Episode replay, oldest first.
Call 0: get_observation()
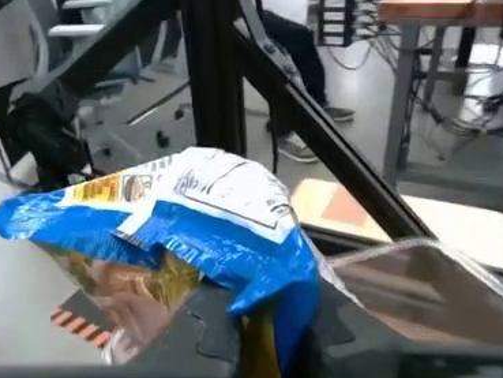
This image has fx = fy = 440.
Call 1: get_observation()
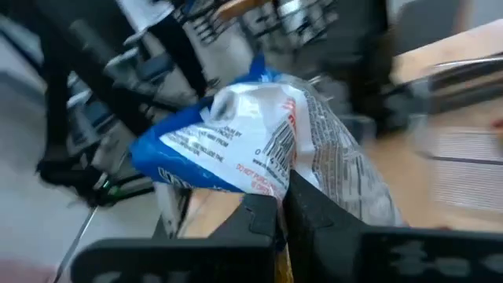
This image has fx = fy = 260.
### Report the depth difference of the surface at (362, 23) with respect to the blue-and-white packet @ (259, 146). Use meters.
0.226

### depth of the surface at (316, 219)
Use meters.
0.065

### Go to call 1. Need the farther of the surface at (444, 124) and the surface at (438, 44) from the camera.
surface at (438, 44)

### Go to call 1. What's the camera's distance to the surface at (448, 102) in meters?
0.383

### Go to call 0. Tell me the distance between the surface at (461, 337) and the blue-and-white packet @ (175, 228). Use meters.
0.341

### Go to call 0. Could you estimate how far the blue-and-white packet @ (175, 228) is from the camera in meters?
0.097

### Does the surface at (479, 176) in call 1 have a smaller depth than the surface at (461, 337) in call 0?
yes

